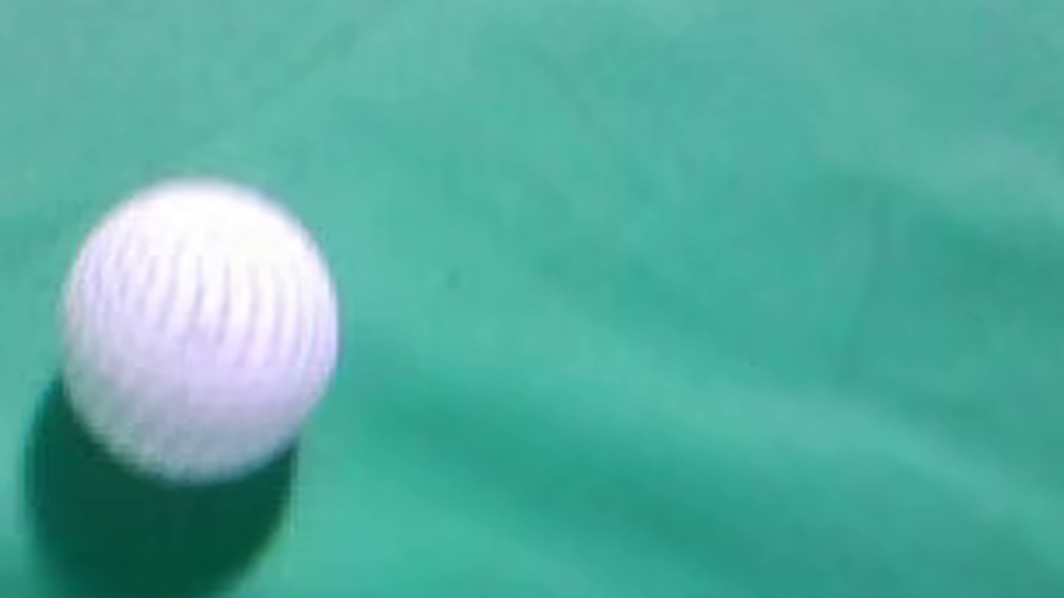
Q1. i wonder if the ball is wider than 2.7 in
A1. nope

Q2. Find the distance between the ball and the camera. In inches, please.
A2. 9 in

